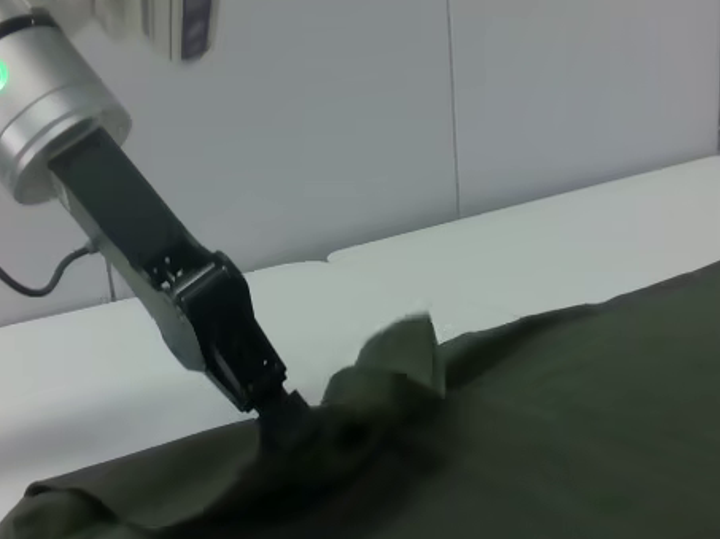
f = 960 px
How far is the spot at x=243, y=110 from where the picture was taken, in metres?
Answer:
Depth: 0.862 m.
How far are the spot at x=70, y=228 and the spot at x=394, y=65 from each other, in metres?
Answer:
Just about 0.352 m.
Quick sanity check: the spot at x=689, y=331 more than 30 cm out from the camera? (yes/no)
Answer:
yes
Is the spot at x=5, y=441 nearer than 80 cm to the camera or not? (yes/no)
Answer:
yes
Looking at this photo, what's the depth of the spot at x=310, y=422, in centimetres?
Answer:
Roughly 44.1 cm from the viewpoint.
